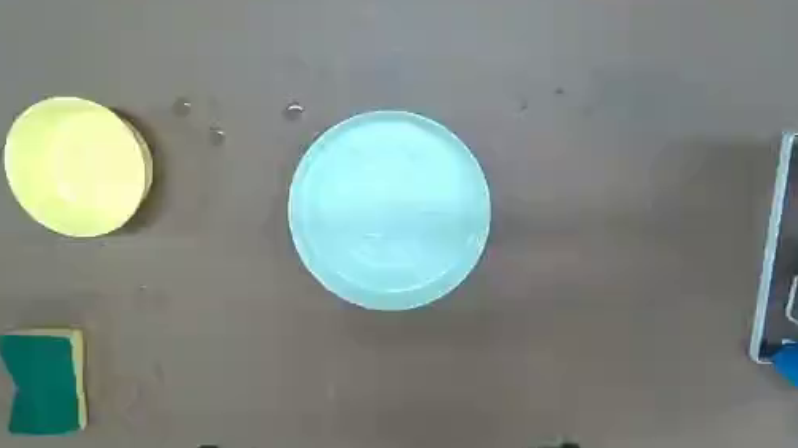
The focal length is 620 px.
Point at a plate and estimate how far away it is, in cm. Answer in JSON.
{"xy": [390, 210], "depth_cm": 57.6}
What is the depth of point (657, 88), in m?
0.554
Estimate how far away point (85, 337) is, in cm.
60.4
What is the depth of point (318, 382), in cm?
61.9
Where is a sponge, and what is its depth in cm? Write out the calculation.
Location: (43, 380)
Edges: (12, 383), (82, 381)
Apparent span = sqrt((82 - 12)^2 + (383 - 381)^2) = 70 px
Real span ≈ 6.7 cm
Distance from the camera = focal length * real span / apparent span = 620 * 6.7 / 70 = 59.3 cm
